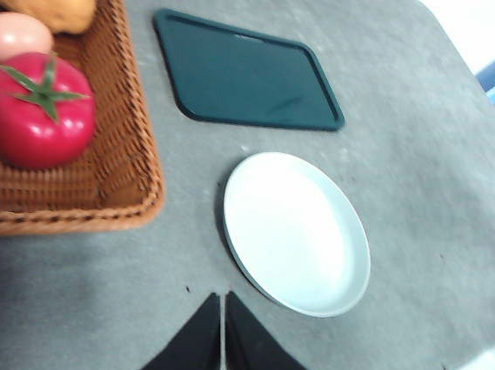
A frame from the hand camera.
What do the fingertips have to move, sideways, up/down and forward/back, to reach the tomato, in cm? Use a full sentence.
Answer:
In the end effector's own frame, reaching the tomato takes a move of 13 cm to the left, 4 cm up and 17 cm forward.
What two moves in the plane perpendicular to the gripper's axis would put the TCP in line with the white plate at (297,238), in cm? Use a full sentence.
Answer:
Aligning the claw with the white plate at (297,238) in the gripper's own frame takes 8 cm to the right and 11 cm down.
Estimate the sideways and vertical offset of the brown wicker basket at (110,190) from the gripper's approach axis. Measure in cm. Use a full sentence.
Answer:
Aligning the claw with the brown wicker basket at (110,190) in the tool frame takes 9 cm to the left and 3 cm down.
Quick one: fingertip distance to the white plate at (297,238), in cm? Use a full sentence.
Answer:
The separation between the fingertips and the white plate measures 32 cm.
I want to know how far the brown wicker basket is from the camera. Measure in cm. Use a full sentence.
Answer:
From the lens, the brown wicker basket is about 33 cm away.
